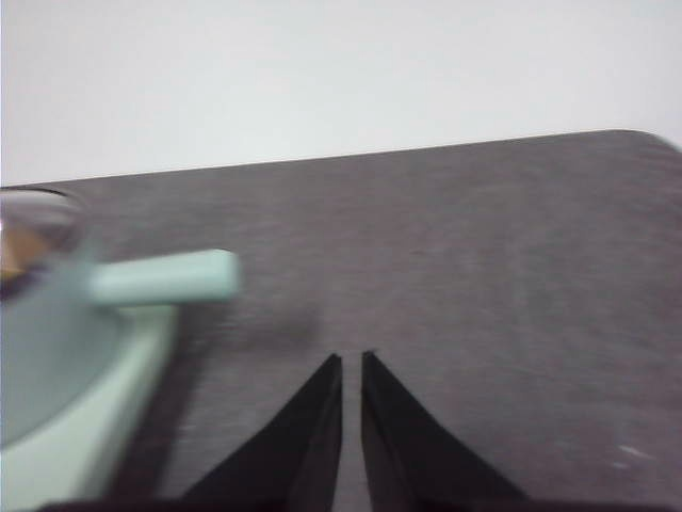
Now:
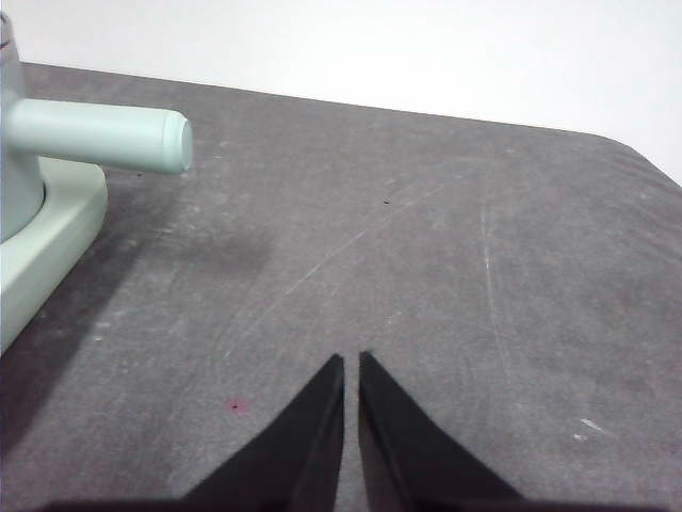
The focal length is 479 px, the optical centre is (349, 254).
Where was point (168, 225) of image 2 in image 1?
[228, 318]
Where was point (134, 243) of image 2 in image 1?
[201, 343]
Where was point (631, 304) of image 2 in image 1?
[665, 316]
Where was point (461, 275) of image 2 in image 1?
[495, 317]
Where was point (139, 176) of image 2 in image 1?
hidden
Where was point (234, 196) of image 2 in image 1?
[281, 277]
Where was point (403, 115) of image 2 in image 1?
[422, 153]
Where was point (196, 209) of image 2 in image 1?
[249, 297]
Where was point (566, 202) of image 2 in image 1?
[592, 214]
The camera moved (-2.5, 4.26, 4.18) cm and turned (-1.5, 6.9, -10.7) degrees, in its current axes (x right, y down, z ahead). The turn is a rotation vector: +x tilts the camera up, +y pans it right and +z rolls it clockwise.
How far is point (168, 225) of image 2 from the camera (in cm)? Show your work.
Same point in image 1: (228, 318)
Lens distortion: small
Without the rotation = (228, 318) rotated by (1.5, -6.9, 10.7) degrees = (156, 278)
Disparity in y = 278 - 225 = 53 px
Pixels from centre = 278 - 254 = 24 px
Depth = (focal length * move down - pixels from centre * move ahead) / disparity = (479 * 4.26 - 24 * 4.18) / 53 = (2040.54 - 100.32) / 53 = 1940.22 / 53 = 36.6 cm
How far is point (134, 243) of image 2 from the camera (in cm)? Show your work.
Same point in image 1: (201, 343)
Lens distortion: small
Without the rotation = (201, 343) rotated by (1.5, -6.9, 10.7) degrees = (122, 298)
Disparity in y = 298 - 243 = 55 px
Pixels from centre = 298 - 254 = 44 px
Depth = (focal length * move down - pixels from centre * move ahead) / disparity = (479 * 4.26 - 44 * 4.18) / 55 = (2040.54 - 183.92) / 55 = 1856.62 / 55 = 33.8 cm
